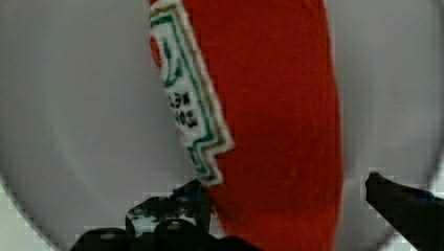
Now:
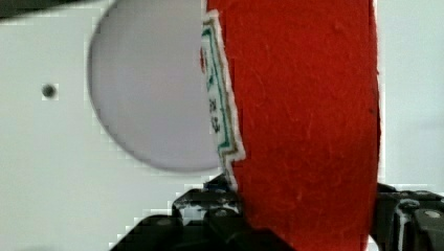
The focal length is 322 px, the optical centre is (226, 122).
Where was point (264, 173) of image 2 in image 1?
moved
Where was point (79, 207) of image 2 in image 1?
out of view
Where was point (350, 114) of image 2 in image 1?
moved
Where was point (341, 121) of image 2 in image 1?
moved
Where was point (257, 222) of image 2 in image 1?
moved
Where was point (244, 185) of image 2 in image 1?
moved
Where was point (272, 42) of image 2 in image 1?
moved
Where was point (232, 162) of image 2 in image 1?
moved
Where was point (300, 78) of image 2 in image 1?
moved
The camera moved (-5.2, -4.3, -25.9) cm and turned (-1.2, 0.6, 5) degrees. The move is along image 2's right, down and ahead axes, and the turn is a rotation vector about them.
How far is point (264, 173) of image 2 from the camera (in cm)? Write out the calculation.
In image 1: it moved, so can't triangulate
Depth by eye ≈ 12.4 cm
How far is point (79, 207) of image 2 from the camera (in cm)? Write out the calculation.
In image 1: out of view, so can't triangulate
Depth by eye ≈ 40.5 cm
